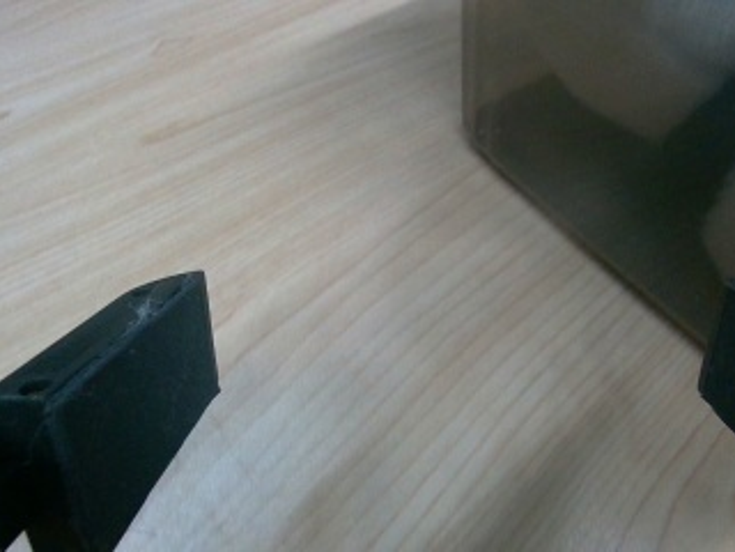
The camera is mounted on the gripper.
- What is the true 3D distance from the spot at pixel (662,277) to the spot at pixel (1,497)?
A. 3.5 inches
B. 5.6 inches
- B. 5.6 inches
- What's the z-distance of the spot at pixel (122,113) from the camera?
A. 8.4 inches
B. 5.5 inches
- A. 8.4 inches
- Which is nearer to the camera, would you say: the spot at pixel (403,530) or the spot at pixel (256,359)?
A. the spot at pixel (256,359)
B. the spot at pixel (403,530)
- B. the spot at pixel (403,530)
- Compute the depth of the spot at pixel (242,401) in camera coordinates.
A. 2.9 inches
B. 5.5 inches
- B. 5.5 inches
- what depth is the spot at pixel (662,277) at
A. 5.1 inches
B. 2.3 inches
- A. 5.1 inches
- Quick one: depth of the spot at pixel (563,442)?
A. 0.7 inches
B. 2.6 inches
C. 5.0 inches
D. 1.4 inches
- C. 5.0 inches
